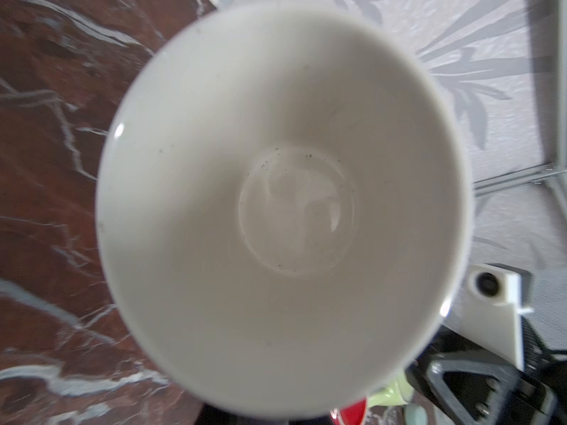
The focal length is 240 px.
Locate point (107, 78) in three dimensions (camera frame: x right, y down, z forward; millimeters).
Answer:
(-178, -126, 230)

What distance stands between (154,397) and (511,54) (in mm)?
725

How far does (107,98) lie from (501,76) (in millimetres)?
681

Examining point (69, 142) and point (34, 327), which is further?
point (69, 142)

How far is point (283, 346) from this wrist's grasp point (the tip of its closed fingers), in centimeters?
2.0

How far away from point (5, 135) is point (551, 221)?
3.366ft

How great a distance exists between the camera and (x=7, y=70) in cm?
17.7

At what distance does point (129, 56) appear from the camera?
0.252m

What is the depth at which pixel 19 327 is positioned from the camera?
0.153 meters

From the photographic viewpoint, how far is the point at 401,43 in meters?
0.456

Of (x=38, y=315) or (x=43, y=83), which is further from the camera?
(x=43, y=83)

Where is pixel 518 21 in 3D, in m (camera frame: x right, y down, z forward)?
(0.390, -0.297, 0.417)

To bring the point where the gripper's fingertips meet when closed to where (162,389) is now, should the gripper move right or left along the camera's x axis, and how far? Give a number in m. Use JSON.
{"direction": "left", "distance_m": 0.102}

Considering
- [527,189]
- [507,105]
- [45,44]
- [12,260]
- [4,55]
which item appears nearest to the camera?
[12,260]

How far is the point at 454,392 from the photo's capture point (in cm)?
21.3

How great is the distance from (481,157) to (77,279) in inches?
35.22

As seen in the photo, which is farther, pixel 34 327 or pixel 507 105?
pixel 507 105

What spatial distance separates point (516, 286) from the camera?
8.65 inches

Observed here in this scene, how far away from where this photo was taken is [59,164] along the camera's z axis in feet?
0.616

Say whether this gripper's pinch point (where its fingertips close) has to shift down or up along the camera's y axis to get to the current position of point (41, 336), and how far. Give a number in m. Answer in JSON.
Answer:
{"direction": "down", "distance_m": 0.031}

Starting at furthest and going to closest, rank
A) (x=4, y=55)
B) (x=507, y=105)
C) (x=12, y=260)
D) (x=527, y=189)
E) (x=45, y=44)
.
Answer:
1. (x=527, y=189)
2. (x=507, y=105)
3. (x=45, y=44)
4. (x=4, y=55)
5. (x=12, y=260)

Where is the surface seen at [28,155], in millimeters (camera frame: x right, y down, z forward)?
(-199, -42, 175)

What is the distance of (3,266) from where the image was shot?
0.503ft

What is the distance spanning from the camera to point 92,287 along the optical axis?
186mm

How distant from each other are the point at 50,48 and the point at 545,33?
70.7cm

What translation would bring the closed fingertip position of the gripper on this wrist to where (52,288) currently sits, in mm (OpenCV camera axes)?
(-167, 2, 75)

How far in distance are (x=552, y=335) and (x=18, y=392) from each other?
34.97 inches
